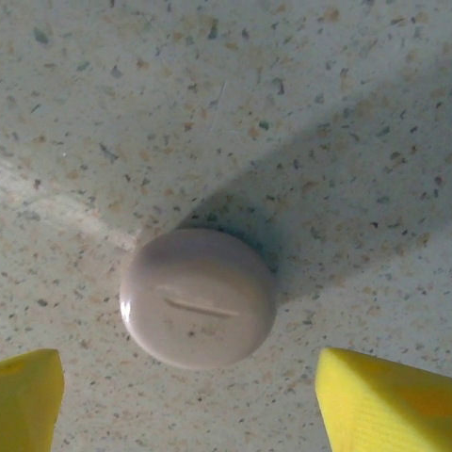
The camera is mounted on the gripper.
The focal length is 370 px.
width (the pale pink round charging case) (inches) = 1.9
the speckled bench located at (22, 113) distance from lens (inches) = 4.2
